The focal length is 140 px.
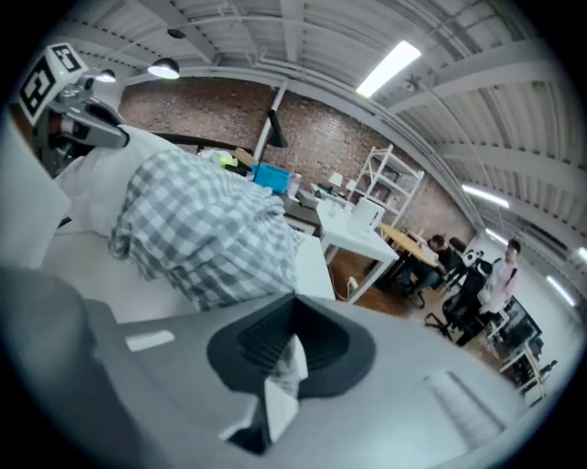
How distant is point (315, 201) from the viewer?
3.271 feet

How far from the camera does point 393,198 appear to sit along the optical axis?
2.363 meters

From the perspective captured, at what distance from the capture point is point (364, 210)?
2.676 feet

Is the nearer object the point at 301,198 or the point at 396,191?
the point at 301,198

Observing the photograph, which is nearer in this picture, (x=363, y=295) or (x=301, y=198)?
(x=301, y=198)

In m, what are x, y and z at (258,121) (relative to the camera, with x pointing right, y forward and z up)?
(-0.747, 2.331, 2.149)

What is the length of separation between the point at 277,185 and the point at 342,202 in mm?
1483

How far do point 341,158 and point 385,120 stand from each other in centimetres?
120.7

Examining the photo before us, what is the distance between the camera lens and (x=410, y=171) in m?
2.054

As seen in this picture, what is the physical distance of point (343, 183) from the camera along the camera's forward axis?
9.230 ft

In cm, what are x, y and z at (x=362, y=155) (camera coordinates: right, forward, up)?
(141.6, 254.1, 152.6)

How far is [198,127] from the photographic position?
231.0 centimetres

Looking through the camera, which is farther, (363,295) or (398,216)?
(398,216)

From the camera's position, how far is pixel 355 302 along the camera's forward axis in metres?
1.426

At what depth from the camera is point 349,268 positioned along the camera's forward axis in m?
1.939

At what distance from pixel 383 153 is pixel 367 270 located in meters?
2.105

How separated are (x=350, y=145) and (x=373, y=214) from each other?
241.3 centimetres
